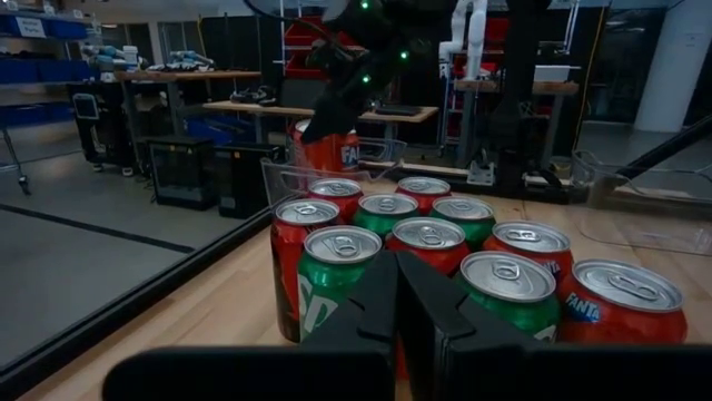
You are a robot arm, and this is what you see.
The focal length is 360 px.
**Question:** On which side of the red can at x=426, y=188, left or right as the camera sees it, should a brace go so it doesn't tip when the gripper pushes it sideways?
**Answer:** right

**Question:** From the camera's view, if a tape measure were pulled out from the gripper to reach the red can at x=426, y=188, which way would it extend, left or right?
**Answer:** right

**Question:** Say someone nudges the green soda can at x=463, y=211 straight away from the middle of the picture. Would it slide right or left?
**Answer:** right

